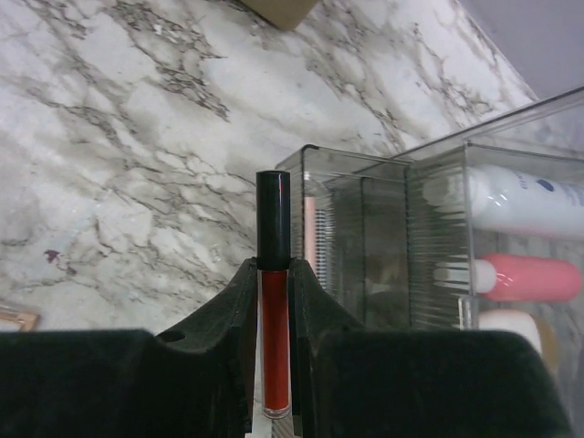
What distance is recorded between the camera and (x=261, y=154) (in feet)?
1.055

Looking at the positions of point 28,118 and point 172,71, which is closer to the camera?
point 28,118

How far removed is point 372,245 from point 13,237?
0.297 meters

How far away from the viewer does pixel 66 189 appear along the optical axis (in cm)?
25.8

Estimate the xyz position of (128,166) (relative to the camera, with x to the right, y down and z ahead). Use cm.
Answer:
(-12.9, -4.3, 27.6)

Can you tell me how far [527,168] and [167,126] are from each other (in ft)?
0.874

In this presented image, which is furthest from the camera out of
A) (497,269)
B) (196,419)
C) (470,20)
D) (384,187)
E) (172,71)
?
(470,20)

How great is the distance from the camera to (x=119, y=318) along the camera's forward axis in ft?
0.870

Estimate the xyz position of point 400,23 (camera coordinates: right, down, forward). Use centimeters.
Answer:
(12.0, -22.6, 40.3)

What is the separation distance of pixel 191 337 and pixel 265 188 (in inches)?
2.87

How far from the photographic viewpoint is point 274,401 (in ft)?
0.477

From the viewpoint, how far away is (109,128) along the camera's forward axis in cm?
27.3

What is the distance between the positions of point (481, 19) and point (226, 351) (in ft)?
1.814

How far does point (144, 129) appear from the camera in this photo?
28.3 cm

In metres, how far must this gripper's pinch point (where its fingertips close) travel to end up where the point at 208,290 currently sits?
0.163

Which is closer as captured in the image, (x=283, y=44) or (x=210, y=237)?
(x=210, y=237)

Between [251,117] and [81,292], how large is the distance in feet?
0.643

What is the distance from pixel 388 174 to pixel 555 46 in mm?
373

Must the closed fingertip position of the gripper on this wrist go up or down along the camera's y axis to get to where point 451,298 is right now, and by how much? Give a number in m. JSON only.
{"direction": "down", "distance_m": 0.025}

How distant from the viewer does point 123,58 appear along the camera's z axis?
0.920 feet

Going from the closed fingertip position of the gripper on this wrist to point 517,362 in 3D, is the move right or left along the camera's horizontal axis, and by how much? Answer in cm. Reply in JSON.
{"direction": "right", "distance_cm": 2.6}

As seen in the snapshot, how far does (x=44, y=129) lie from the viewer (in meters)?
0.255

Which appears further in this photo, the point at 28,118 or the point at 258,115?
the point at 258,115

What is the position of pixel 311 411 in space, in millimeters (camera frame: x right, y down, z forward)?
(3, 34, 63)

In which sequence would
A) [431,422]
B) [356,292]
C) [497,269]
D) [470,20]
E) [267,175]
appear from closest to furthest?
[431,422] → [267,175] → [497,269] → [356,292] → [470,20]

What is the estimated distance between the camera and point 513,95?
47.7 centimetres

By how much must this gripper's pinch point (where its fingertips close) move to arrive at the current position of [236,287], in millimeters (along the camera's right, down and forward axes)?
(-12, 1, -40)
